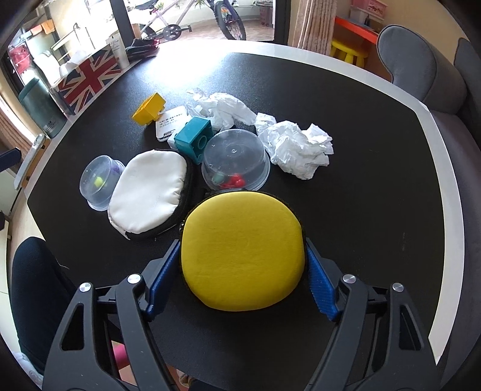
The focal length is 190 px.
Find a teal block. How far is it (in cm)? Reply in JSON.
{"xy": [194, 138], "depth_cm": 14.5}
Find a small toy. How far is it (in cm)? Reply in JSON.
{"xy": [101, 182], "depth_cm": 14.3}
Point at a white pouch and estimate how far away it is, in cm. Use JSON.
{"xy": [149, 194], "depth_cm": 14.0}
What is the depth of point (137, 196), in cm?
14.0
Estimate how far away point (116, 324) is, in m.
0.106
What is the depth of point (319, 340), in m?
0.098
